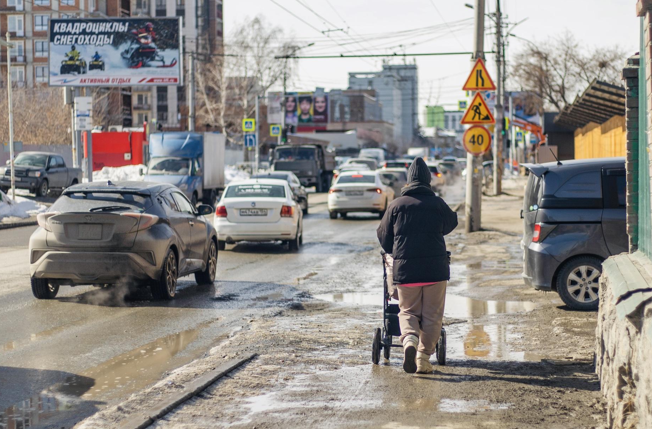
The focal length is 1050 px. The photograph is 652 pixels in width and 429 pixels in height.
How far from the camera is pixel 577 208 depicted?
471 inches

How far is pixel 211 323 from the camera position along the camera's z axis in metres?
11.7

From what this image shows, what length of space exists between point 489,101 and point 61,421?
17621 millimetres

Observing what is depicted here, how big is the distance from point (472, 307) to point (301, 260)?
22.4 feet

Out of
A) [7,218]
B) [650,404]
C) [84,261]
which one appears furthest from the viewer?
[7,218]

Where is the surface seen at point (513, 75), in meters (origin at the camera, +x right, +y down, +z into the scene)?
(11.58, -8.62, 64.48)

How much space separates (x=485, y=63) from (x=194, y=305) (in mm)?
10264

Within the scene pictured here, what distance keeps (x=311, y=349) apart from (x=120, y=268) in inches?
164

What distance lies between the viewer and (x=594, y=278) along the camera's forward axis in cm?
1195

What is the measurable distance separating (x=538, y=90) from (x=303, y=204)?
3202 centimetres

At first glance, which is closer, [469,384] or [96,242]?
[469,384]

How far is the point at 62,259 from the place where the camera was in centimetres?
1308

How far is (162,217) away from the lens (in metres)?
13.6

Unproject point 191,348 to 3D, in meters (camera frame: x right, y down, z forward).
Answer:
(-1.28, 1.28, 10.06)

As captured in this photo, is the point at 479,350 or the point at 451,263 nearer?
the point at 479,350

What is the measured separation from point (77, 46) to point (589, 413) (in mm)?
47932

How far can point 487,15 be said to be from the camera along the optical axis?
42.5m

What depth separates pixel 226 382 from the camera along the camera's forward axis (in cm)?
807

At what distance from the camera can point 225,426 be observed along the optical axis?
6.67 meters

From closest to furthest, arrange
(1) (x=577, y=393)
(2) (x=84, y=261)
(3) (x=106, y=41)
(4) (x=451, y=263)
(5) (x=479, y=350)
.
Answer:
1. (1) (x=577, y=393)
2. (5) (x=479, y=350)
3. (2) (x=84, y=261)
4. (4) (x=451, y=263)
5. (3) (x=106, y=41)

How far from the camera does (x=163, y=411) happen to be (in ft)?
22.9

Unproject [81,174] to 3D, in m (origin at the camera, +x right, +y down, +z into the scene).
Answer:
(-10.51, -1.70, 45.80)
